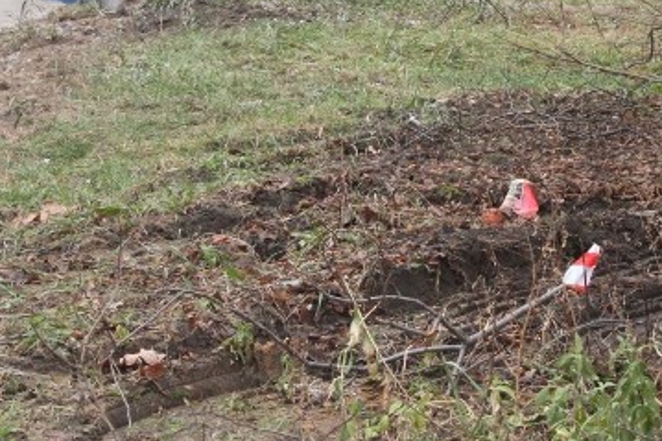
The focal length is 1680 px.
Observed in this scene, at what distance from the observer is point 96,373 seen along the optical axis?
4870 mm

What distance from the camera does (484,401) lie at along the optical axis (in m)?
4.36

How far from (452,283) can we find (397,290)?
237 millimetres

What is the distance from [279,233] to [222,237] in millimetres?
215

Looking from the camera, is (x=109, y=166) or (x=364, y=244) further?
(x=109, y=166)

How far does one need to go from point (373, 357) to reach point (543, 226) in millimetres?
2221

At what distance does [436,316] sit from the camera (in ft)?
15.1

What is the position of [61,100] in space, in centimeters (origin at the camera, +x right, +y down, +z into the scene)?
(-146, -65, 920)

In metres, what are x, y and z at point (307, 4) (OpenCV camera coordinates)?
(-0.19, -1.73, 13.42)

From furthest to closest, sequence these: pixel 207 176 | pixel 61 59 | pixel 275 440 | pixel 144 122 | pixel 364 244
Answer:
pixel 61 59
pixel 144 122
pixel 207 176
pixel 364 244
pixel 275 440

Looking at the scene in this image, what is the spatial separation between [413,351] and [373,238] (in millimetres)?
1829

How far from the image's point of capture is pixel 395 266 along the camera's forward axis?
574 cm

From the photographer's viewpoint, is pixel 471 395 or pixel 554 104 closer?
pixel 471 395

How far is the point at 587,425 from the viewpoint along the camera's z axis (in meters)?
3.88

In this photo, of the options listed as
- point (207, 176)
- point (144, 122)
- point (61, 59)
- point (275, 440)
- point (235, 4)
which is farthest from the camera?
point (235, 4)

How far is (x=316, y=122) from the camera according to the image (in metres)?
8.18

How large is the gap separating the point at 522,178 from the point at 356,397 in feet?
8.58

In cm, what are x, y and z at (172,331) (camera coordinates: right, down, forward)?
(-48, 34, 515)

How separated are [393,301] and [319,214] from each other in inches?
34.4

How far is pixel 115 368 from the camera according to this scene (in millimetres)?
4921

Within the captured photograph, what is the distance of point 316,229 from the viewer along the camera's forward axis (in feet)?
20.4

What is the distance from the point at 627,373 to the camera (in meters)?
4.08
